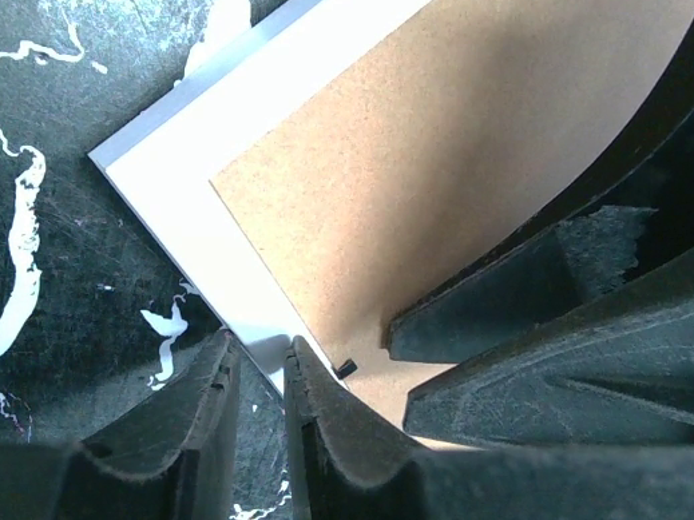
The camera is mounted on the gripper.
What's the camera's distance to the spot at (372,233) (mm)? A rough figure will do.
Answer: 160 mm
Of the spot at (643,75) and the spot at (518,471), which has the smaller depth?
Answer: The spot at (518,471)
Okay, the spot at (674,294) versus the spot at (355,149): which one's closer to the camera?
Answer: The spot at (674,294)
